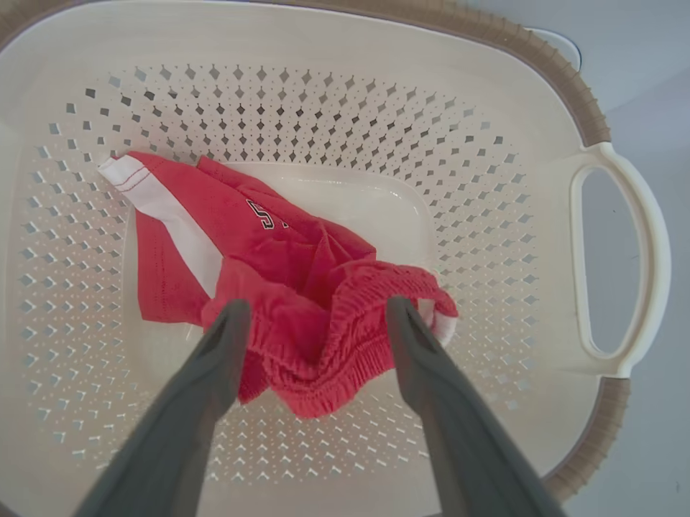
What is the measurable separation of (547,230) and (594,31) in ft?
0.375

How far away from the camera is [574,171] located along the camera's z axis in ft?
0.527

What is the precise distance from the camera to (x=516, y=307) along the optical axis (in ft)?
0.622

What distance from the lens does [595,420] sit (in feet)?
0.480

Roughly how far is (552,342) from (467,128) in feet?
0.385

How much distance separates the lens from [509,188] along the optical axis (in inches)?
7.53

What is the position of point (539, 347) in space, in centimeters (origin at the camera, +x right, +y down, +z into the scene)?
(9.3, 4.3, 17.6)

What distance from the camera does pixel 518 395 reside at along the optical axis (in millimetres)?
177

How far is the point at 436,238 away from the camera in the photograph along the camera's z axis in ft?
0.790

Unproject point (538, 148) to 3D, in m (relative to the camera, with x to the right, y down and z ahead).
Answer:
(0.093, -0.053, 0.174)

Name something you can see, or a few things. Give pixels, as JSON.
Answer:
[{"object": "basket", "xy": [318, 86]}, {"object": "crumpled red garment", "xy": [283, 245]}]

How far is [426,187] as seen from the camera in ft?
0.785

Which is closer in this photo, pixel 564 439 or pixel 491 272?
pixel 564 439

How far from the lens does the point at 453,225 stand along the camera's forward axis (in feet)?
0.748

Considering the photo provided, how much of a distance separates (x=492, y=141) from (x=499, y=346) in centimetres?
10.9
